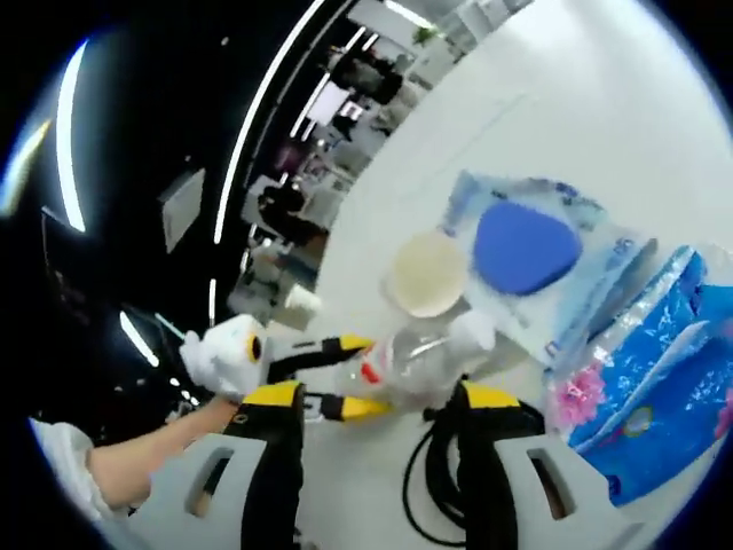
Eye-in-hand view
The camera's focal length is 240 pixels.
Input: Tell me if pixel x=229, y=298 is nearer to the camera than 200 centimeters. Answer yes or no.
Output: No
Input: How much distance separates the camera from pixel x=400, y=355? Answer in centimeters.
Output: Somewhere near 18.3 centimeters.
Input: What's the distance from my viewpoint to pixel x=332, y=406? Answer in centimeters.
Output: 20.2 centimeters or so.
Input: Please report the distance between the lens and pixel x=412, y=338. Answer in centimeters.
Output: About 19.0 centimeters from the camera.
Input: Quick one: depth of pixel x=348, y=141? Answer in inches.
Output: Roughly 104.2 inches.
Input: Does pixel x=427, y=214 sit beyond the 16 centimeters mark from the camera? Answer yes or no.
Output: Yes
